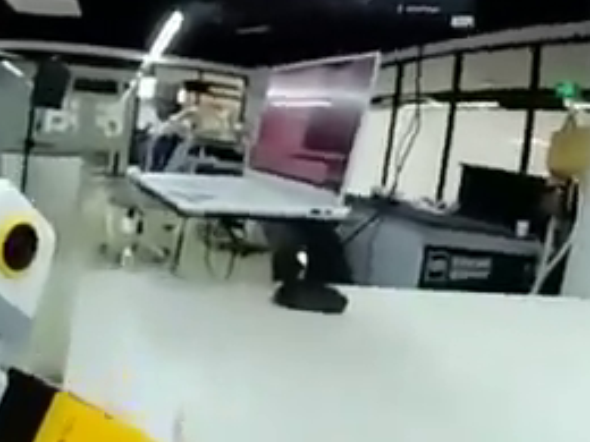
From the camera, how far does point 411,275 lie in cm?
236.1

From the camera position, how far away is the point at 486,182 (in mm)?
3614

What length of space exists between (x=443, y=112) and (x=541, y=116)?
3.861 ft

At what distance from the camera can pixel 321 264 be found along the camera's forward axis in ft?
2.930

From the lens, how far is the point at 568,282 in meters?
2.562

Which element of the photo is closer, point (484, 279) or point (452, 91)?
point (484, 279)

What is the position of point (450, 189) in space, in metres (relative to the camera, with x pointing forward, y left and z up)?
(4.433, -1.485, 0.316)

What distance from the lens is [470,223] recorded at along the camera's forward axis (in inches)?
104.01

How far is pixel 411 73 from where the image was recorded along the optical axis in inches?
195.99

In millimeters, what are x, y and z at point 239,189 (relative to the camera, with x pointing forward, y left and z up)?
(783, 90, 52)

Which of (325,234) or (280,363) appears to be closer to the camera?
(280,363)

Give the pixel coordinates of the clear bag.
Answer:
(182, 438)

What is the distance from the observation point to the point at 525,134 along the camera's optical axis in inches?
145.10

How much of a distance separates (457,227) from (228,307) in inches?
81.16

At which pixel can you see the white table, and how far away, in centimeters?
(577, 422), 39.6 centimeters

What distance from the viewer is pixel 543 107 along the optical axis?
351.5cm

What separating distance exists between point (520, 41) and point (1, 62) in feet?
18.376

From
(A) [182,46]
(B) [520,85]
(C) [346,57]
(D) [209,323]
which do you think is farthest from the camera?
(A) [182,46]

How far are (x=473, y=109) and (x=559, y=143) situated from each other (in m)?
1.935
